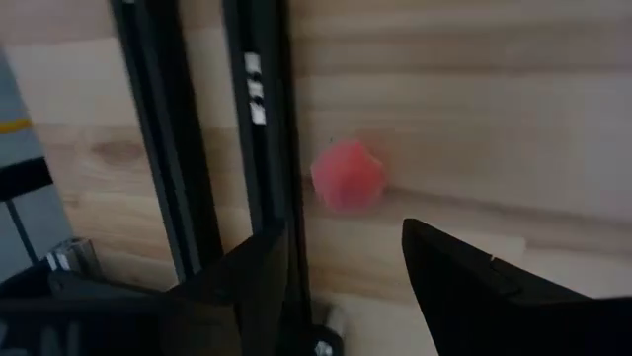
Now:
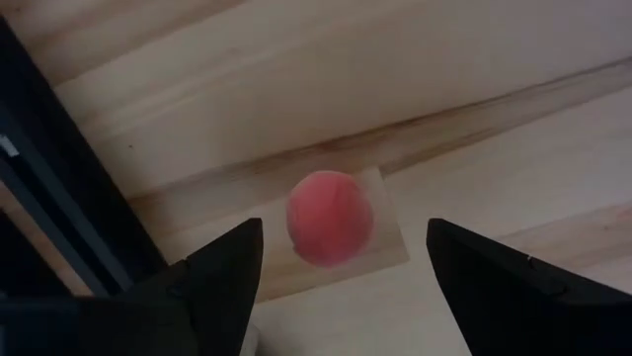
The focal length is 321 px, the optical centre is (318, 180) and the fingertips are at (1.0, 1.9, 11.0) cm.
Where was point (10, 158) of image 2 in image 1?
[254, 123]
